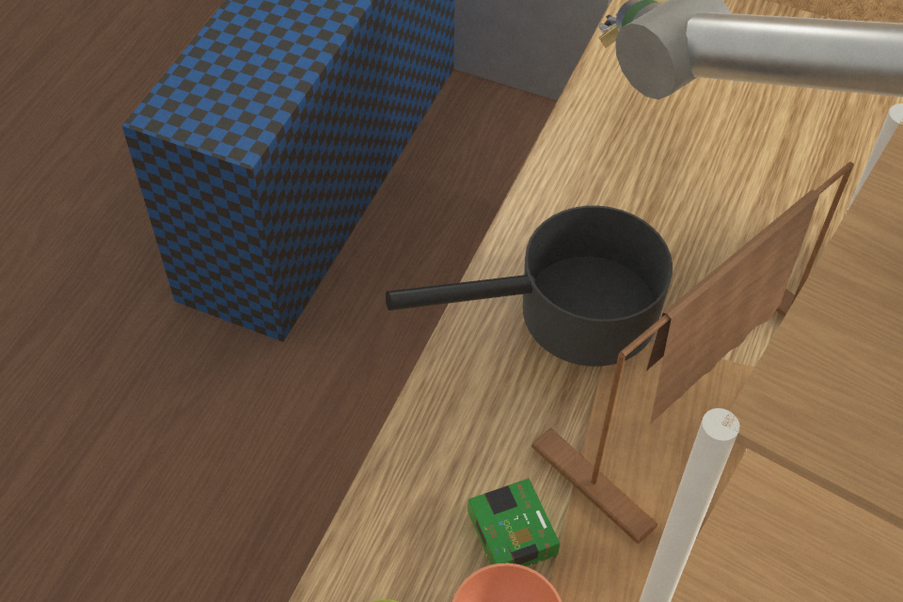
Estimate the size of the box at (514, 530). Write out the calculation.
Physical size ~ 8.5 cm
Endpoints: (497, 489), (529, 565)
Apparent size = sqrt((529 - 497)**2 + (565 - 489)**2) = 82 px
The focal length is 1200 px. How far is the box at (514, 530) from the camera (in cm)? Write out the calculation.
Distance = focal length * physical size / apparent size = 1200 * 8.5 / 82 = 124.4 cm
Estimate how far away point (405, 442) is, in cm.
134.7
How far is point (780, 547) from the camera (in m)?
0.94
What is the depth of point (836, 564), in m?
0.93
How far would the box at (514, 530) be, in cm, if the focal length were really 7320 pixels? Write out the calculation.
Distance = focal length * physical size / apparent size = 7320 * 8.5 / 82 = 758.8 cm
